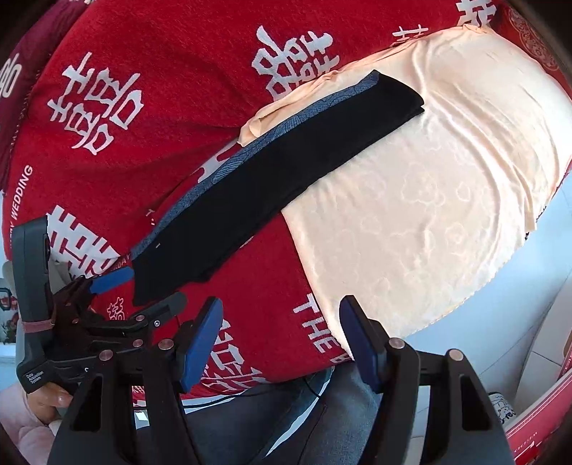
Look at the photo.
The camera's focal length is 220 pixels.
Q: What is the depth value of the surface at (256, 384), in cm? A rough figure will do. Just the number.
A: 39
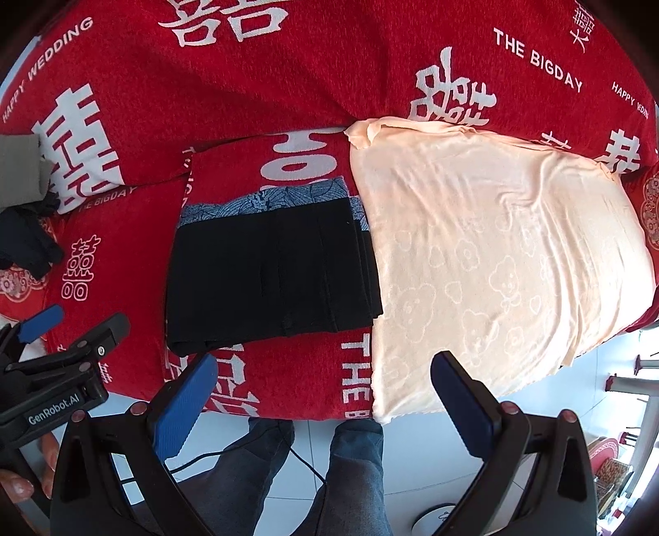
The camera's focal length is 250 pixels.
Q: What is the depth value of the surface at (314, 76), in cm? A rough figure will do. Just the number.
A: 32
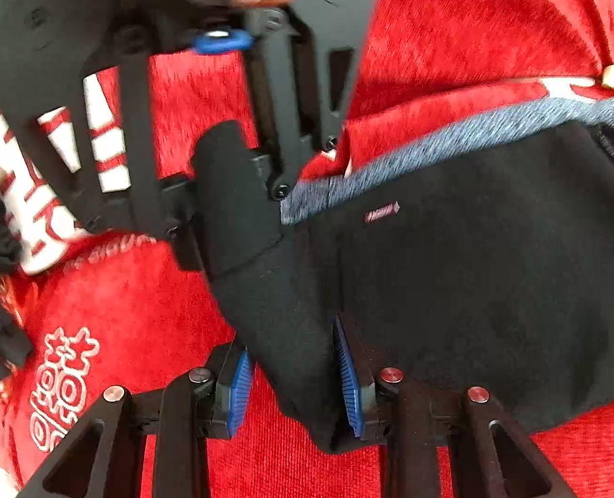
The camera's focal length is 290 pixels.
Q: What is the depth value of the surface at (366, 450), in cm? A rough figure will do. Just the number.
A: 11
